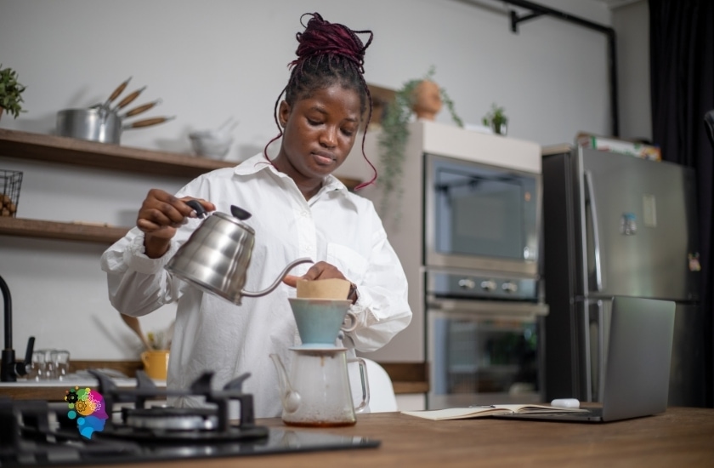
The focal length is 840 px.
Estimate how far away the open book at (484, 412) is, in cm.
150.4
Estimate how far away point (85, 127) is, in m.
2.87
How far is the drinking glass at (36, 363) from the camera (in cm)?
268.4
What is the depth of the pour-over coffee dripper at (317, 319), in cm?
118.8
